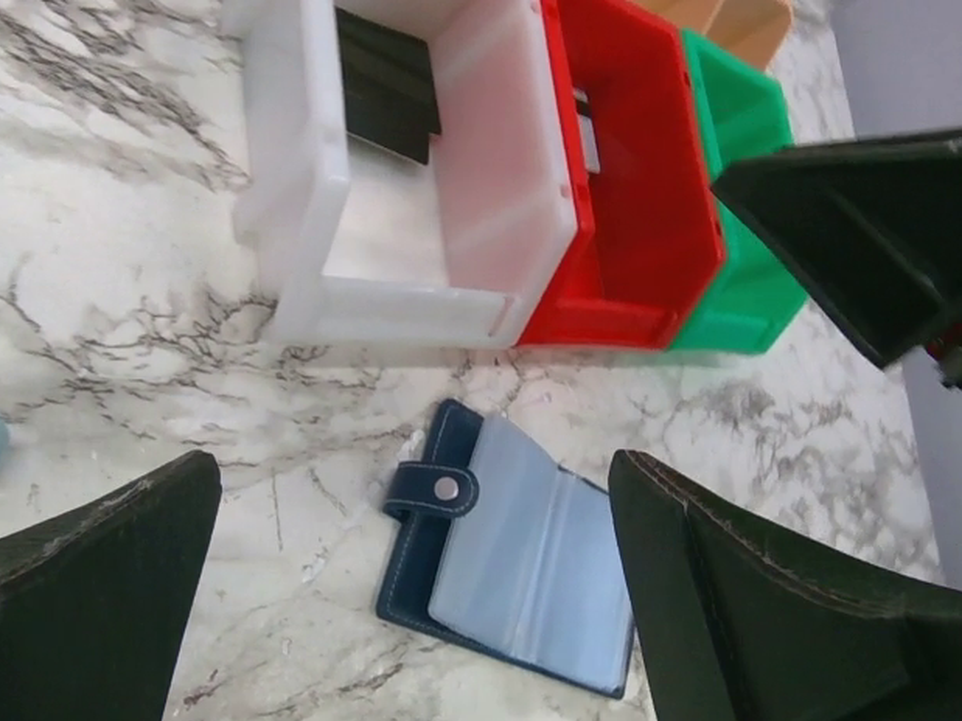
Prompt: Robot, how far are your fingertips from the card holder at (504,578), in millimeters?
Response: Roughly 174 millimeters

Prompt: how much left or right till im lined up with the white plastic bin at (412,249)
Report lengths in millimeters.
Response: 9 millimeters to the left

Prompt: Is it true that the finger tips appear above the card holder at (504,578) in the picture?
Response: Yes

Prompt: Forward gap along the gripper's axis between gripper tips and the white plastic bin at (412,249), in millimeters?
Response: Roughly 178 millimeters

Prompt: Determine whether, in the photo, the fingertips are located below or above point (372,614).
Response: Above

